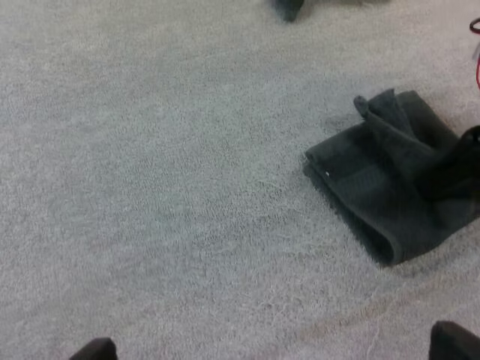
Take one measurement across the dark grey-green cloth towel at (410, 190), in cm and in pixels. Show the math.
True size: about 13.4 cm
Edge pixels: (357, 125), (447, 236)
Apparent size = sqrt((447 - 357)^2 + (236 - 125)^2) = 143 px
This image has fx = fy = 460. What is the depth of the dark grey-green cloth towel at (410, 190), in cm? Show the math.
Depth = focal length * true size / apparent size = 460 * 13.4 / 143 = 43.1 cm
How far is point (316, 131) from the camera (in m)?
0.462
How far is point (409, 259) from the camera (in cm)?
40.5
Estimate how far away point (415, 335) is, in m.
0.392
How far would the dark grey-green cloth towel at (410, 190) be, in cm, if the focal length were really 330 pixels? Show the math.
Depth = focal length * true size / apparent size = 330 * 13.4 / 143 = 30.9 cm
